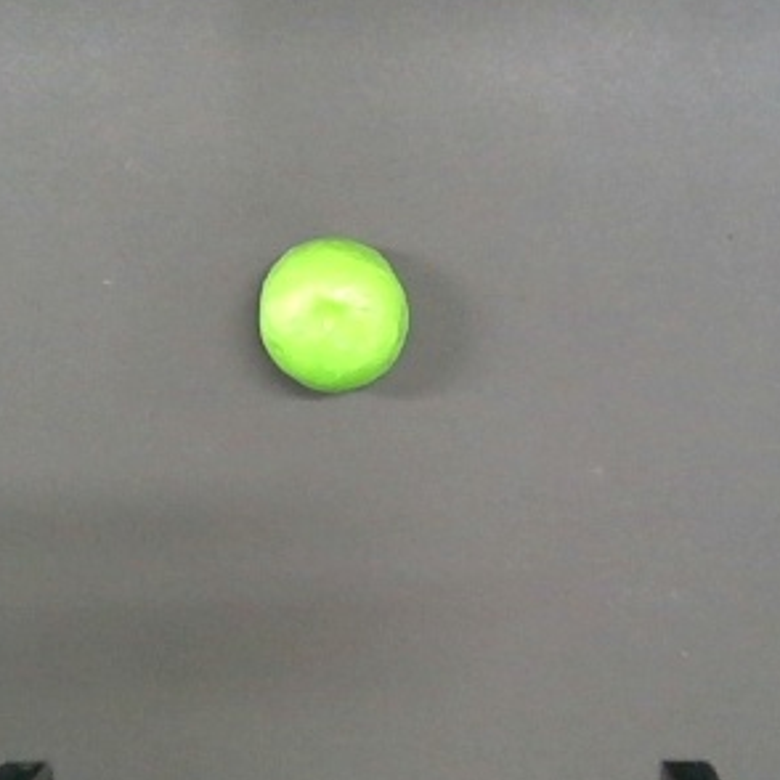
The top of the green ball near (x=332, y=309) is 0.07 m above the tabletop.
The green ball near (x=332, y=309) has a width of 0.07 m.
